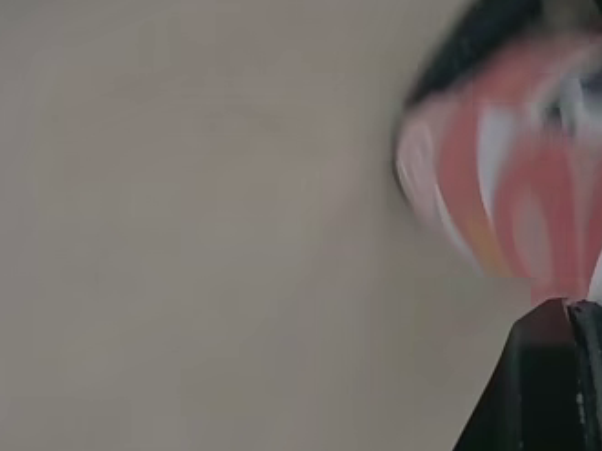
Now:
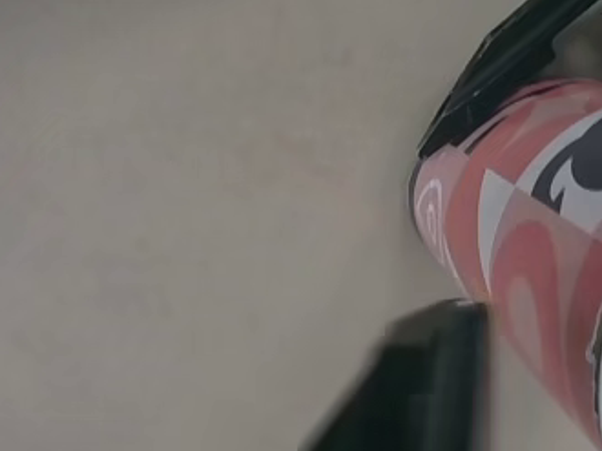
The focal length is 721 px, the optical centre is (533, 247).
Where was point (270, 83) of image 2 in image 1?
[253, 51]
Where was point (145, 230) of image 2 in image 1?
[126, 205]
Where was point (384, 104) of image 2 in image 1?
[367, 73]
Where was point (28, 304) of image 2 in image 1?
[4, 285]
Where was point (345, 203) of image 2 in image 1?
[331, 173]
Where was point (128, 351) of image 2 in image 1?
[112, 330]
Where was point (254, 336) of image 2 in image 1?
[241, 310]
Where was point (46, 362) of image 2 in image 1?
[25, 345]
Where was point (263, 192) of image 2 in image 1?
[247, 163]
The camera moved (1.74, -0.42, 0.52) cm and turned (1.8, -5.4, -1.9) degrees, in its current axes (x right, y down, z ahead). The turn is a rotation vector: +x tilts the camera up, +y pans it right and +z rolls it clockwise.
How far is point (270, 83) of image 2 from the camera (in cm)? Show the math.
In image 1: (253, 51)
Lens distortion: small
With the camera's turn undone = (253, 51) rotated by (-1.8, 5.4, 1.9) degrees = (336, 73)
Disparity in x = 336 − 270 = 66 px
Pixels from centre = 336 − 533 = -197 px
Depth = (focal length × move right − pixels from centre × move ahead) ÷ disparity = (721 × 1.74 − (-197) × 0.52) ÷ 66 = (1254.54 − (-102.44)) ÷ 66 = 1356.98 ÷ 66 = 20.6 cm
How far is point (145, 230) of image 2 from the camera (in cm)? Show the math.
In image 1: (126, 205)
Lens distortion: small
With the camera's turn undone = (126, 205) rotated by (-1.8, 5.4, 1.9) degrees = (213, 217)
Disparity in x = 213 − 145 = 68 px
Pixels from centre = 213 − 533 = -320 px
Depth = (focal length × move right − pixels from centre × move ahead) ÷ disparity = (721 × 1.74 − (-320) × 0.52) ÷ 68 = (1254.54 − (-166.4)) ÷ 68 = 1420.94 ÷ 68 = 20.9 cm
